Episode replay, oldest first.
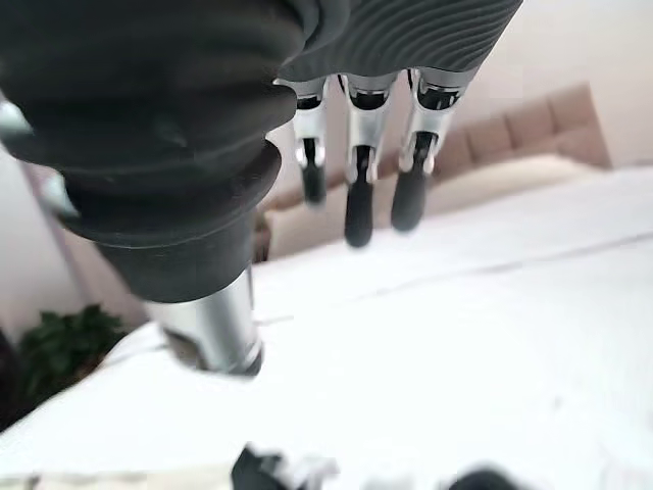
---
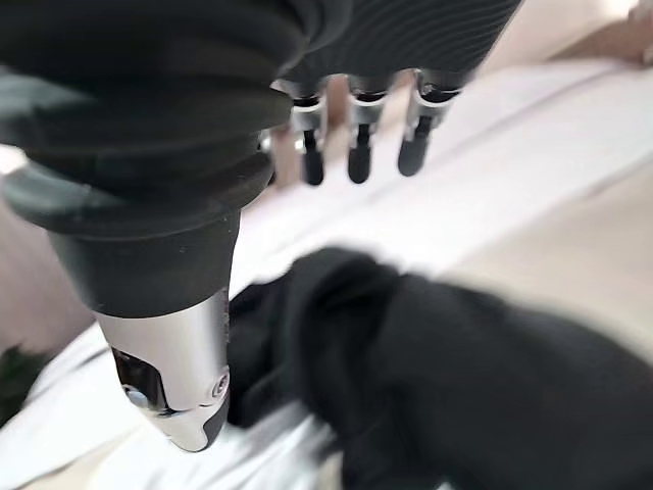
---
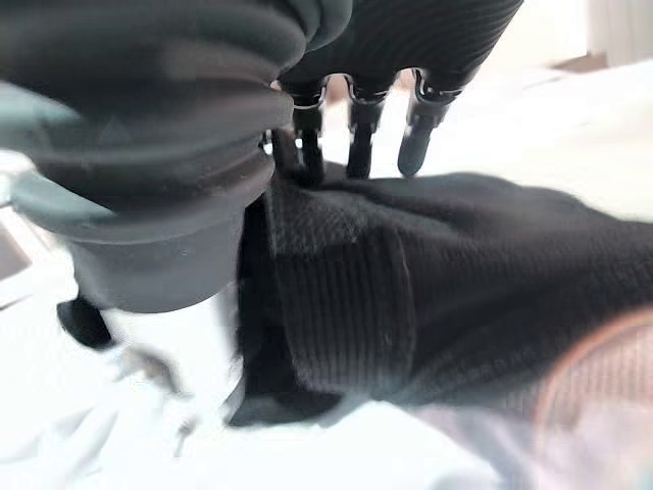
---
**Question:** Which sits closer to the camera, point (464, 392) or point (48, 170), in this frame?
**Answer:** point (48, 170)

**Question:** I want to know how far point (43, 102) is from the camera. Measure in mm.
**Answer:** 40

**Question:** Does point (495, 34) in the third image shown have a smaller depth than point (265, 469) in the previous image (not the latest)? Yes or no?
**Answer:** yes

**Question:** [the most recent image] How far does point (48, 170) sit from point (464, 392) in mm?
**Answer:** 88

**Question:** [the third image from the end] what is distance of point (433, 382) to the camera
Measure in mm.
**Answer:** 361

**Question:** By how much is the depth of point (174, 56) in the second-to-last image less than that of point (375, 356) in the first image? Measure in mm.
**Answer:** 397

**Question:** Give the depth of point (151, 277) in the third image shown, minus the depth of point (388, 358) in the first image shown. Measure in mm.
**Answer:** -357

